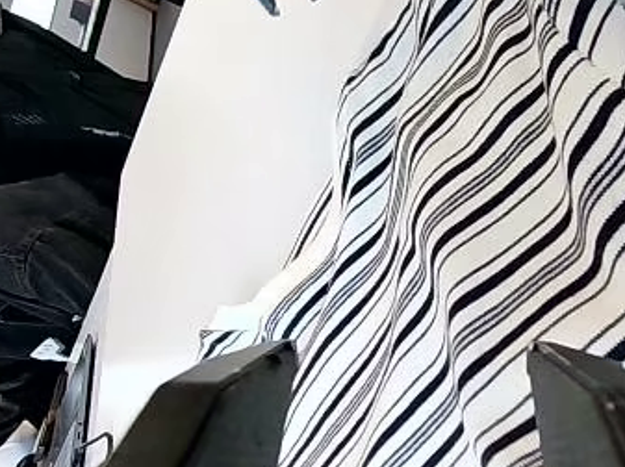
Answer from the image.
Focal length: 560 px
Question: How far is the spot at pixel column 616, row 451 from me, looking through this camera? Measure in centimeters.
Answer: 5.7 centimeters

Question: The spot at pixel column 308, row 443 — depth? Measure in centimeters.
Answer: 23.8 centimeters

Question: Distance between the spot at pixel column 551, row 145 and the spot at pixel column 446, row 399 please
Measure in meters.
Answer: 0.083 meters

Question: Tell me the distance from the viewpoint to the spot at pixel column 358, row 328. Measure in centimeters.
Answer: 22.9 centimeters

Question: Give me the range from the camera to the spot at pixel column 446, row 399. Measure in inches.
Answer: 6.5 inches

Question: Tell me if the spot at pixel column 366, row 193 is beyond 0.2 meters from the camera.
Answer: Yes

